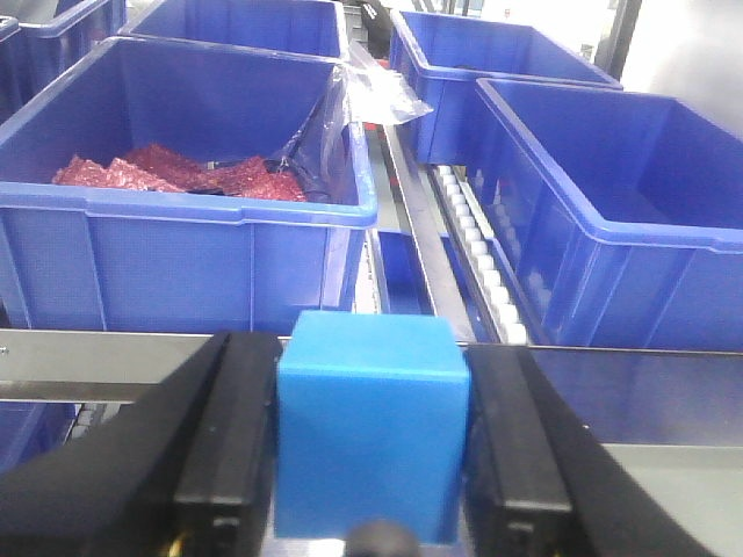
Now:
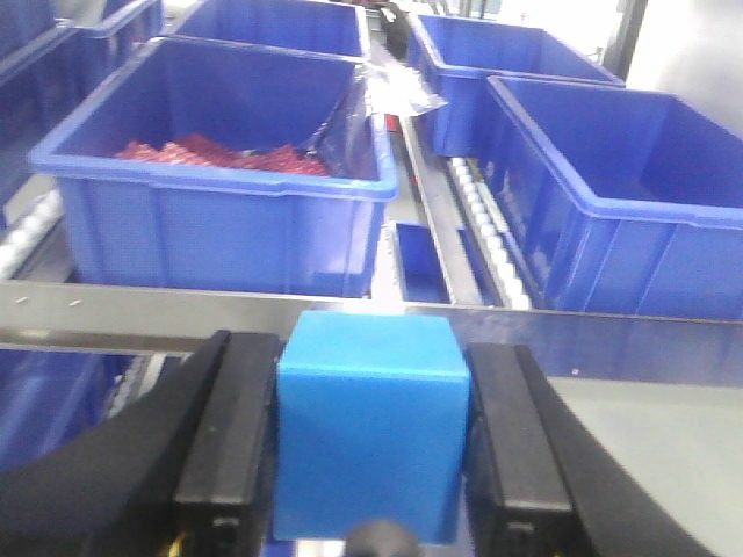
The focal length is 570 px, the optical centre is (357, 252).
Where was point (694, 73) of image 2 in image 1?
[693, 74]
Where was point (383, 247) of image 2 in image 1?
[363, 272]
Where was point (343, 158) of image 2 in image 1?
[318, 170]
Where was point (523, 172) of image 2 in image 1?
[516, 183]
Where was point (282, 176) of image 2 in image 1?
[243, 202]
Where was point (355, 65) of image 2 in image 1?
[333, 67]
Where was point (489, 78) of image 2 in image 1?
[478, 80]
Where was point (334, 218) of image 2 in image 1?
[305, 248]
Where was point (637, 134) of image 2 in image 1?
[636, 139]
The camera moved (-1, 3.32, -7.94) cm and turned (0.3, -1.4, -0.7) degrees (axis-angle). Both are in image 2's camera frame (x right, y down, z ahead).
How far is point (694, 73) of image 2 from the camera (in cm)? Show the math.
Match in image 1: (693, 74)
Lens distortion: small
Corrected for the turn = (693, 74) rotated by (-0.3, 1.4, 0.7) degrees = (714, 79)
Shift in x = 714 - 694 = 20 px
Pixels from centre = 714 - 357 = 357 px
Depth = (focal length * move right - pixels from centre * move ahead) / shift = (570 * (-1) - 357 * (-7.94)) / 20 = (-570 - (-2834.58)) / 20 = 2264.58 / 20 = 113.2 cm
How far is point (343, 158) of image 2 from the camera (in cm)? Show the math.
Match in image 1: (318, 170)
Lens distortion: small
Corrected for the turn = (318, 170) rotated by (-0.3, 1.4, 0.7) degrees = (333, 173)
Shift in y = 173 - 158 = 15 px
Pixels from centre = 173 - 252 = -79 px
Depth = (focal length * move down - pixels from centre * move ahead) / shift = (570 * 3.32 - (-79) * (-7.94)) / 15 = (1892.4 - 627.26) / 15 = 1265.14 / 15 = 84.3 cm
